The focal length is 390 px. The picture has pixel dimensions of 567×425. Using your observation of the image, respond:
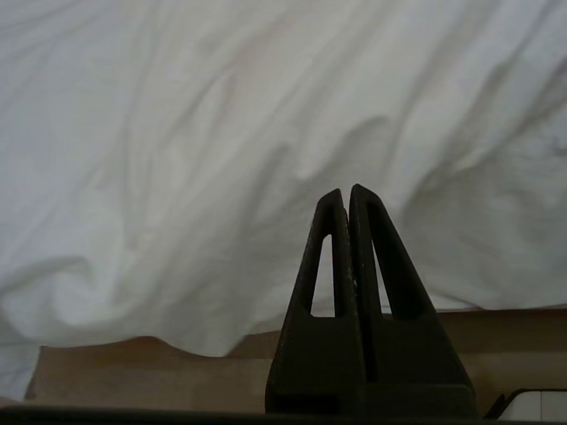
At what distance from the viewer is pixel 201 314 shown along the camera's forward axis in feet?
0.849

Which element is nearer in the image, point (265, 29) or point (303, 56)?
point (303, 56)

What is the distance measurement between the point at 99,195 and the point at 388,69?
0.696ft

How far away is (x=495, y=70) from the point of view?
0.779 feet

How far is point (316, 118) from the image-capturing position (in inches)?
8.65

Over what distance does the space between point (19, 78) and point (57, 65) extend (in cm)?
3.5

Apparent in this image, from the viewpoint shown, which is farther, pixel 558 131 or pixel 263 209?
pixel 558 131

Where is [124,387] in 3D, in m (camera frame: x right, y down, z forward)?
(-0.306, 0.338, 0.757)

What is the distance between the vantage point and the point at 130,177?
0.274 meters

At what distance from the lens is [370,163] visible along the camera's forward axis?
0.224 m

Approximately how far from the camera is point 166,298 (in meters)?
0.241

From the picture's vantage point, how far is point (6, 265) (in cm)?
27.7

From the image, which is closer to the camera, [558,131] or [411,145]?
[411,145]

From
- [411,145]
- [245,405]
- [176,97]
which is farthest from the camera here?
[245,405]

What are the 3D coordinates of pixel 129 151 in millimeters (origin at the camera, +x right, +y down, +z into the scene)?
(-108, -43, 280)

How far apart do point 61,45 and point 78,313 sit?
232mm

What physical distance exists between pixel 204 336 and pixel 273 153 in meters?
0.141

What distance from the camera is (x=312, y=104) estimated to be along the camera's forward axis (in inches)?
8.67

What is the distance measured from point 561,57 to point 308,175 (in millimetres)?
202

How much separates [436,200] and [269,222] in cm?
21.4

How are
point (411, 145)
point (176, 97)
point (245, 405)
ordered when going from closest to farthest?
point (411, 145) → point (176, 97) → point (245, 405)

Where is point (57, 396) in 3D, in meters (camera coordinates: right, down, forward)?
(-0.436, 0.358, 0.768)

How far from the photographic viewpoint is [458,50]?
0.233 meters
